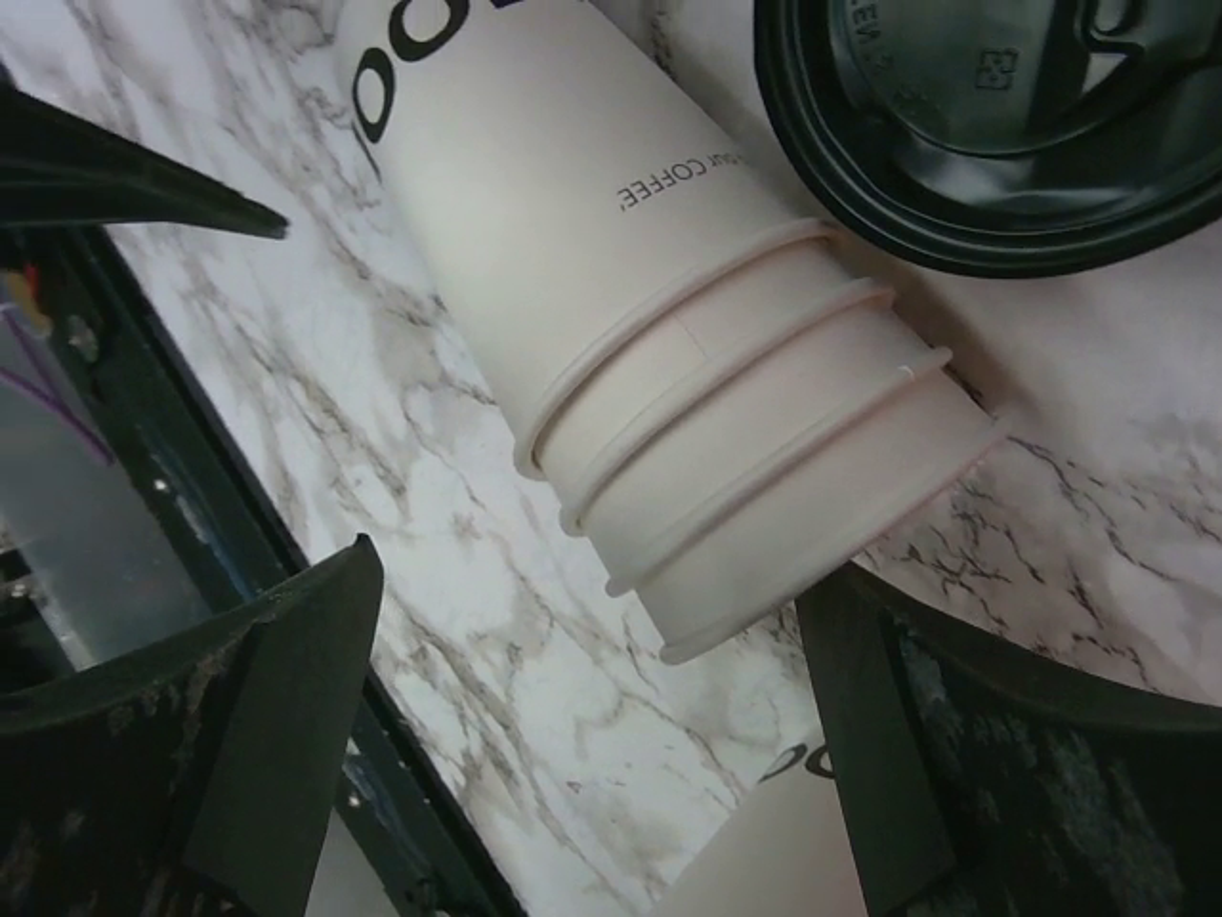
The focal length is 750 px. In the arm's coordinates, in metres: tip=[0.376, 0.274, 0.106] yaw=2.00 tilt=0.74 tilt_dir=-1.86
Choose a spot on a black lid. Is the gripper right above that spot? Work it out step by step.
Black lid: at (990, 138)
Spot straight below the gripper: (594, 555)
Error right in the image ≈ 0.053 m
Error up in the image ≈ 0.077 m
Image right, in the arm's axes = (cos(yaw), sin(yaw)) = (cos(2.00), sin(2.00)) = (-0.416, 0.909)
Image up, in the arm's axes = (-sin(yaw), cos(yaw)) = (-0.909, -0.416)
Move = error right × image right + error up × image up = 0.053 × (-0.416, 0.909) + 0.077 × (-0.909, -0.416) = (-0.092, 0.016) m
Target = tip + move = (0.376, 0.274) + (-0.092, 0.016) = (0.284, 0.290) m
Distance to move = √((-0.092)² + 0.016²) = 0.093 m
Lined up (within 0.02 m)? 0.093 ≥ 0.02, so no
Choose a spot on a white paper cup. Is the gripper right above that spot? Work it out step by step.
White paper cup: at (778, 860)
Spot straight below the gripper: (594, 555)
Error right in the image ≈ 0.037 m
Error up in the image ≈ -0.084 m
Image right, in the arm's axes = (cos(yaw), sin(yaw)) = (cos(2.00), sin(2.00)) = (-0.416, 0.909)
Image up, in the arm's axes = (-sin(yaw), cos(yaw)) = (-0.909, -0.416)
Move = error right × image right + error up × image up = 0.037 × (-0.416, 0.909) + (-0.084) × (-0.909, -0.416) = (0.061, 0.069) m
Target = tip + move = (0.376, 0.274) + (0.061, 0.069) = (0.437, 0.343) m
Distance to move = √(0.061² + 0.069²) = 0.092 m
Lined up (within 0.02 m)? 0.092 ≥ 0.02, so no
